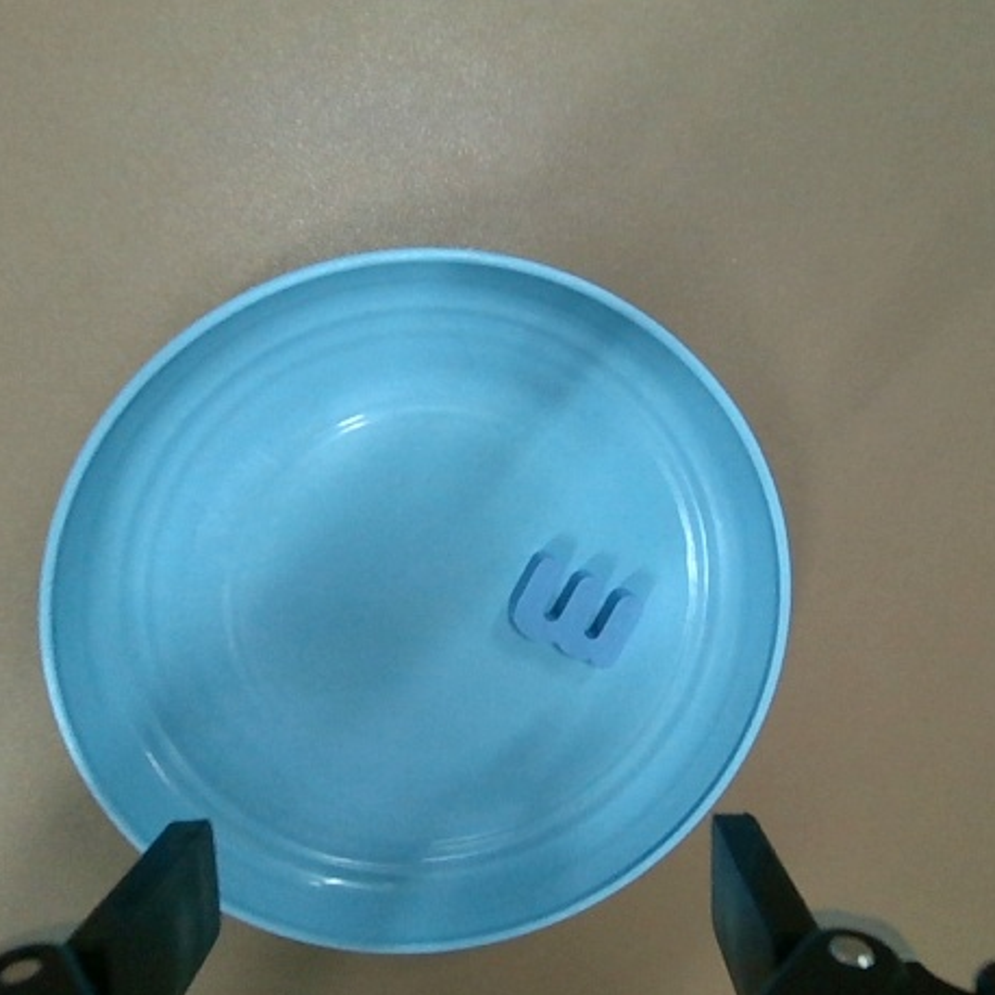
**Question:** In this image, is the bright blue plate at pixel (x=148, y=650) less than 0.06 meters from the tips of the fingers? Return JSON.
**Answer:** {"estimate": false}

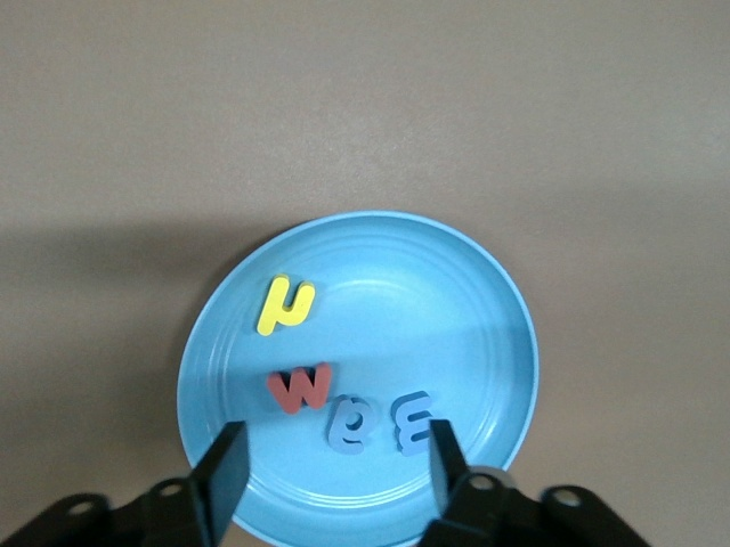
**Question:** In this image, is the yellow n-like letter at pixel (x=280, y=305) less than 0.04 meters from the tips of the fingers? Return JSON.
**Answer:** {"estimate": false}

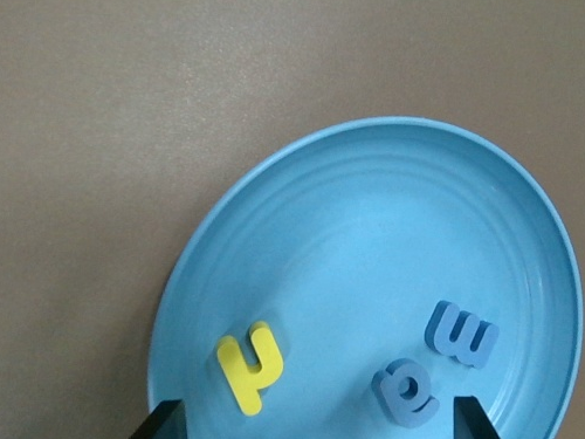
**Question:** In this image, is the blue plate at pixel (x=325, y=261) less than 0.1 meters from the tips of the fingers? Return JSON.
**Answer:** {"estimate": true}

